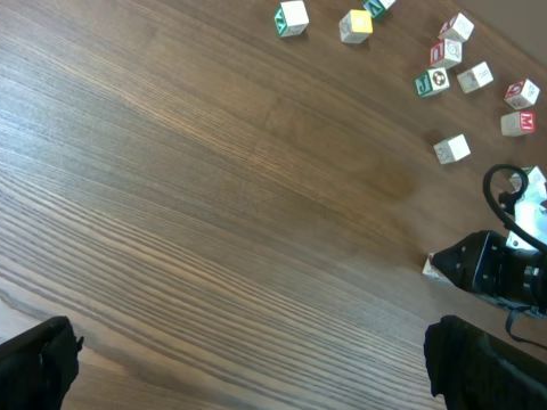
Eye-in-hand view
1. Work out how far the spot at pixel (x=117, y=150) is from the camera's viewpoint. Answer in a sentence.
From the viewpoint of this photo, the spot at pixel (x=117, y=150) is 40 cm away.
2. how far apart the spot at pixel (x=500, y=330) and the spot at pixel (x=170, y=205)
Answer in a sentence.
The Euclidean distance from the spot at pixel (x=500, y=330) to the spot at pixel (x=170, y=205) measures 51 cm.
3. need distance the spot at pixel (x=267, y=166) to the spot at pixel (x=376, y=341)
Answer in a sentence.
The distance of the spot at pixel (x=267, y=166) from the spot at pixel (x=376, y=341) is about 27 cm.
